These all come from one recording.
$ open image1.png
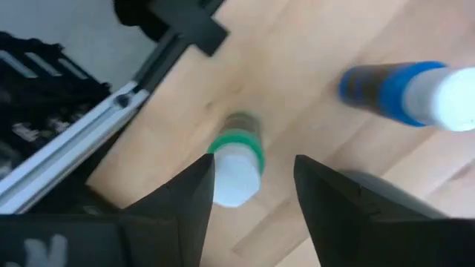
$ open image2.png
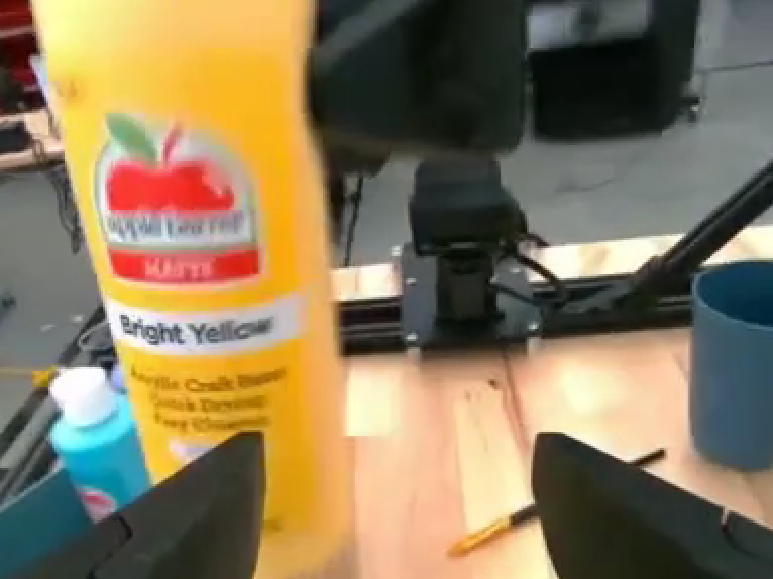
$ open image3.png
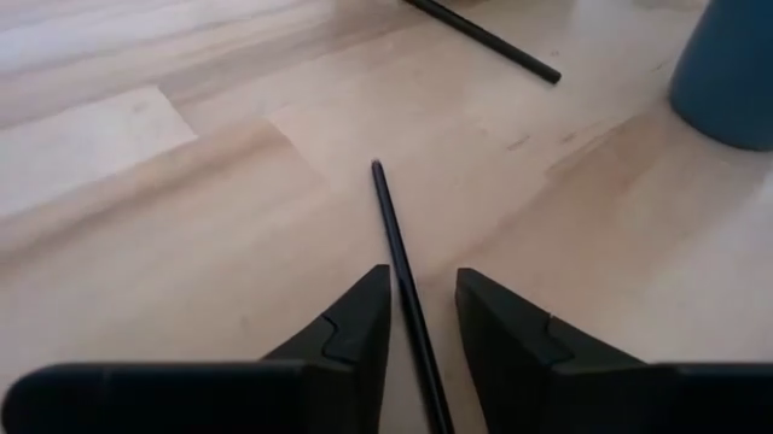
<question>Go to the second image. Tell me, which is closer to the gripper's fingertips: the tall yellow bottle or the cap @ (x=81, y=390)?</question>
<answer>the tall yellow bottle</answer>
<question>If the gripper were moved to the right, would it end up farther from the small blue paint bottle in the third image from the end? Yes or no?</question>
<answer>no</answer>
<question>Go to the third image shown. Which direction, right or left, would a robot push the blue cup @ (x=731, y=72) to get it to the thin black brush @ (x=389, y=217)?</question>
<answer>left</answer>
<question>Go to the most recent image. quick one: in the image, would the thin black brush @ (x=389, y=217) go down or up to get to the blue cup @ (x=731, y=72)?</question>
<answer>up</answer>
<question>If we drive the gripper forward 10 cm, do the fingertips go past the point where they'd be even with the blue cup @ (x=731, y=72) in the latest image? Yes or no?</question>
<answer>yes</answer>
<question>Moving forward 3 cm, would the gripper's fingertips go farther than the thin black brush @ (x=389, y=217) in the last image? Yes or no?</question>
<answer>yes</answer>
